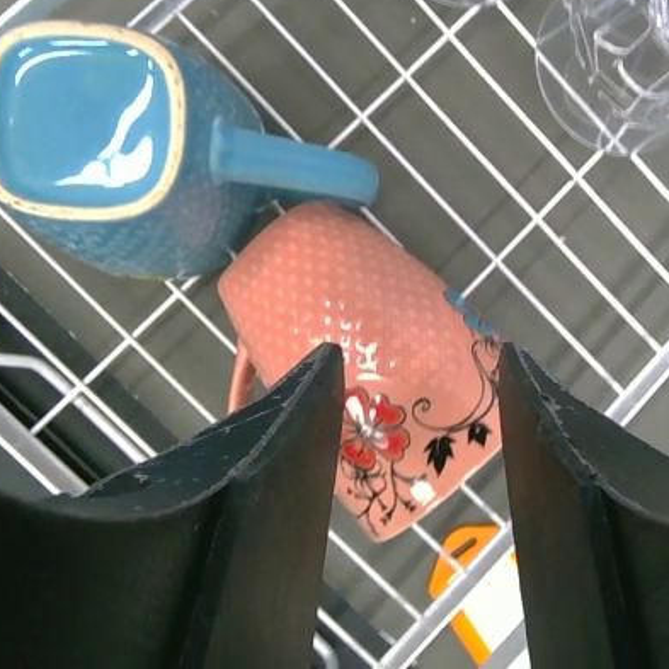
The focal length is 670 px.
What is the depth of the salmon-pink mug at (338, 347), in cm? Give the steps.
Actual span ~ 10.3 cm
Endpoints: (239, 257), (475, 471)
Span in the image = sqrt((475 - 239)**2 + (471 - 257)**2) = 319 px
Distance from the camera = focal length * actual span / span in the image = 670 * 10.3 / 319 = 21.6 cm
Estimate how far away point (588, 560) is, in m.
0.067
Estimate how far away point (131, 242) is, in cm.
18.2
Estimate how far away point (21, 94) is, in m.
0.160
